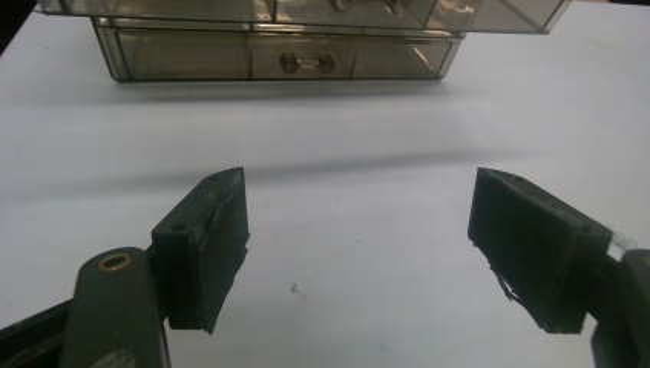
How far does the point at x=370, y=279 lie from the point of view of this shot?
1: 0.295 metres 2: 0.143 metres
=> 2
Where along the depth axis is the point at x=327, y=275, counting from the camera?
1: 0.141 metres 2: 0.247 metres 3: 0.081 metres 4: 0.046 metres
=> 1
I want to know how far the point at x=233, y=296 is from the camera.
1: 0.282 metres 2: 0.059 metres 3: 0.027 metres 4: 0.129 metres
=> 4
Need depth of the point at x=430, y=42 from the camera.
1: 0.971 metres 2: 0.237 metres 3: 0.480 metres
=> 2
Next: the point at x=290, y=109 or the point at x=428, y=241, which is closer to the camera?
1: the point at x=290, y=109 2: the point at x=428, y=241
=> 2
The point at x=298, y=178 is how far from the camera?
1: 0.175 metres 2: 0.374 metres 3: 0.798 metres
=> 1
